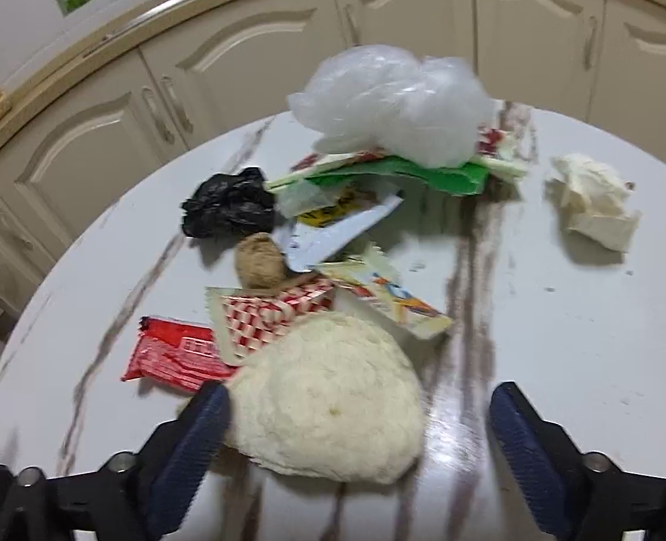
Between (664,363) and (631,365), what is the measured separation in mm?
18

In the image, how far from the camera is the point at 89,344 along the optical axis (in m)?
0.18

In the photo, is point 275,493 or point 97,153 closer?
point 275,493

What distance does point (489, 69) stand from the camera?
2.965 ft

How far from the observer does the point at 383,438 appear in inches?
3.91

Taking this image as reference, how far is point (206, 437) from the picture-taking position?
0.09 m

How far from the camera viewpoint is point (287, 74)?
0.73m

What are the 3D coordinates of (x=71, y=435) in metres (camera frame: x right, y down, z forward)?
(-0.139, 0.083, 0.143)

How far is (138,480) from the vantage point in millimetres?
66

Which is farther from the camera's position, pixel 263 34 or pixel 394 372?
pixel 263 34

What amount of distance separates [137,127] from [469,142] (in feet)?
2.37

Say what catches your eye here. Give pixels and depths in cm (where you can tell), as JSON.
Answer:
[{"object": "black bag", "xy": [231, 202], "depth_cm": 18.5}, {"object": "brown ball", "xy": [258, 258], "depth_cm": 16.2}, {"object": "clear plastic bag", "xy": [398, 100]}, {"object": "green wrapper", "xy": [422, 175], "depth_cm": 14.9}, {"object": "crumpled tissue", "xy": [595, 196], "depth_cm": 12.4}, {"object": "red wrapper", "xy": [171, 358], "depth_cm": 14.6}]

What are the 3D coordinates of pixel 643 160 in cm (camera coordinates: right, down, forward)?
(20.2, -7.7, 17.1)

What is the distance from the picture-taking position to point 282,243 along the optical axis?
6.62 inches

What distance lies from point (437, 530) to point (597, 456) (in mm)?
60

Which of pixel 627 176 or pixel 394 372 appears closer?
pixel 394 372

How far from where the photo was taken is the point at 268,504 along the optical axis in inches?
4.40

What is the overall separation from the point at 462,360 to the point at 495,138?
0.13 m
